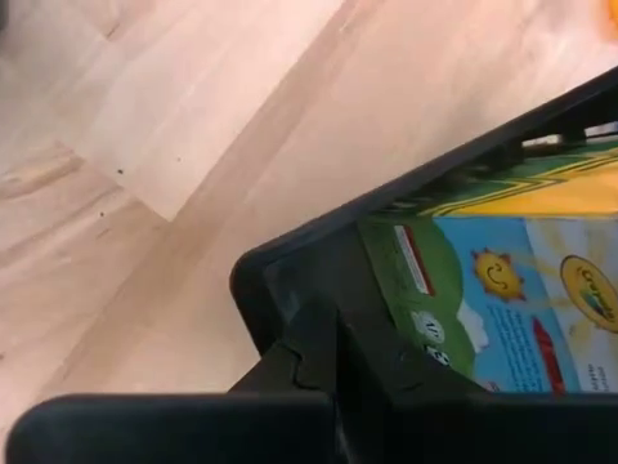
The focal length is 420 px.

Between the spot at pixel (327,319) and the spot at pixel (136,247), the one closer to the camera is the spot at pixel (327,319).
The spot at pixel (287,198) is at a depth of 0.15m.
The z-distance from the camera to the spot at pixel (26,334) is 0.12m.
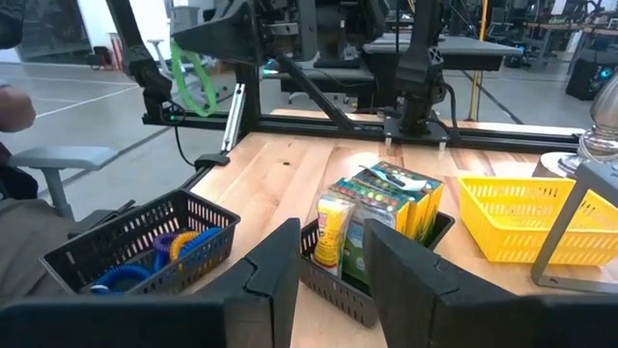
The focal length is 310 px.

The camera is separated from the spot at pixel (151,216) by 0.37m.
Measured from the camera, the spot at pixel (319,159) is 0.59m away.
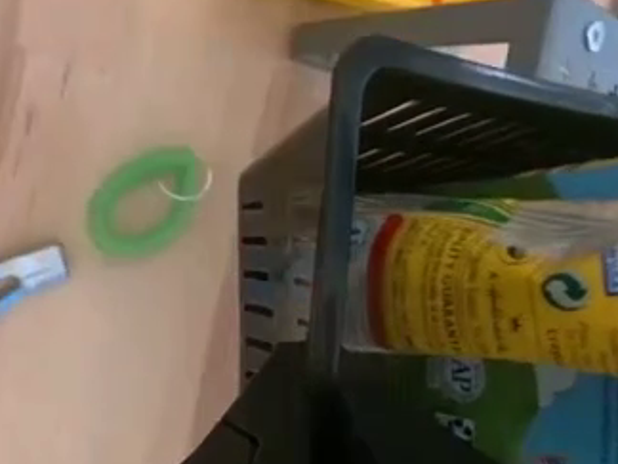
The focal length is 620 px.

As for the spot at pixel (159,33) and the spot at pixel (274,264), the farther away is the spot at pixel (159,33).
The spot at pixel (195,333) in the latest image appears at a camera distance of 0.29m.
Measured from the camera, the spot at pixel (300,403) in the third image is 0.08m away.
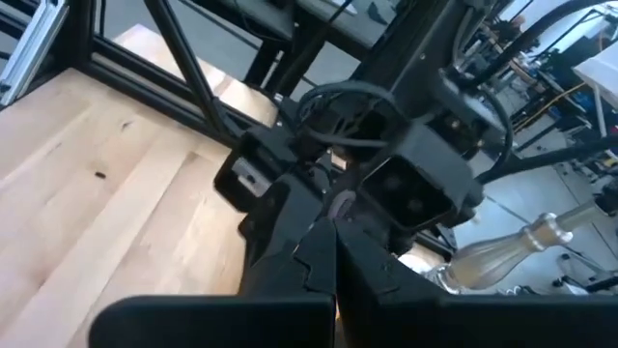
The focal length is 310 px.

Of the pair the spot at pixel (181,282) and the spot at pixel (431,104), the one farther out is the spot at pixel (181,282).
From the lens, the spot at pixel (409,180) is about 0.17m away.
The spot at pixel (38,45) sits 0.37m from the camera.
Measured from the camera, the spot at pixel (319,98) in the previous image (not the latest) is 0.32m away.
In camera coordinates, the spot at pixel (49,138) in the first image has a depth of 0.12m.
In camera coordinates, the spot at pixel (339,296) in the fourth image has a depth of 0.09m.
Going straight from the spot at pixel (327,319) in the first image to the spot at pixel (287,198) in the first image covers 0.07m.
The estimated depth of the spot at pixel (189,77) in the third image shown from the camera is 0.27m.
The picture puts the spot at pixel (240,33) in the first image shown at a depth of 0.14m.
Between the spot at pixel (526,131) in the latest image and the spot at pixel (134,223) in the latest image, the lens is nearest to the spot at pixel (134,223) in the latest image.
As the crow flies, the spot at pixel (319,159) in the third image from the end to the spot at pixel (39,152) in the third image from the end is 0.74m.
